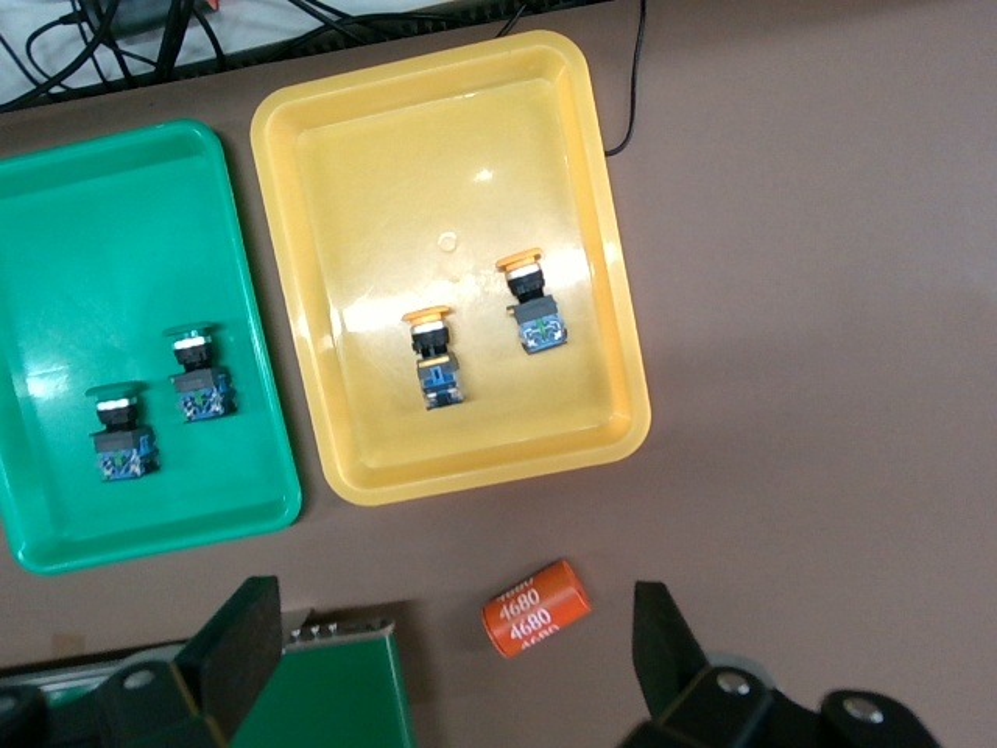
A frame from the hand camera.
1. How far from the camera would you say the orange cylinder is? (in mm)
478
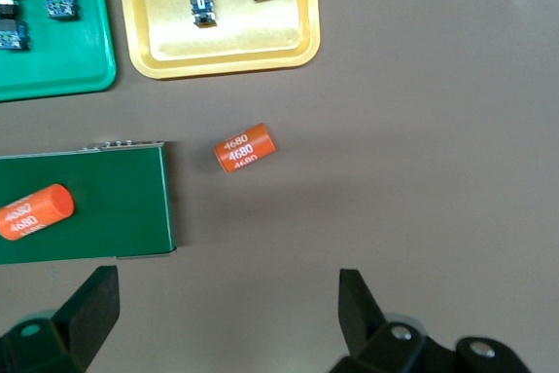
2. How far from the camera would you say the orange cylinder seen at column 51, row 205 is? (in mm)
483
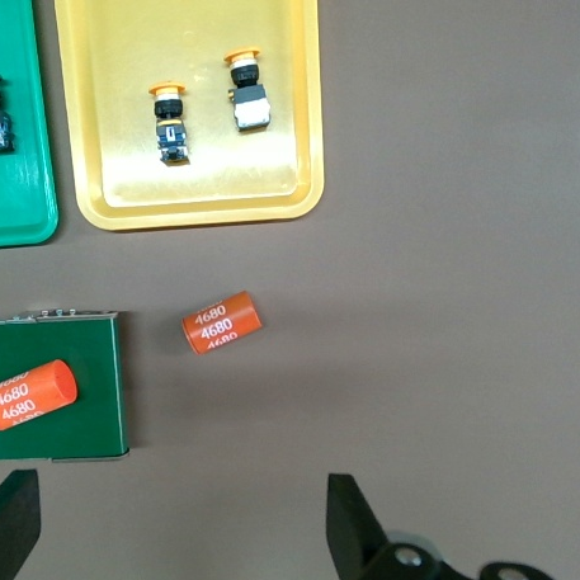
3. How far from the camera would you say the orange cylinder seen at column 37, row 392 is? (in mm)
494
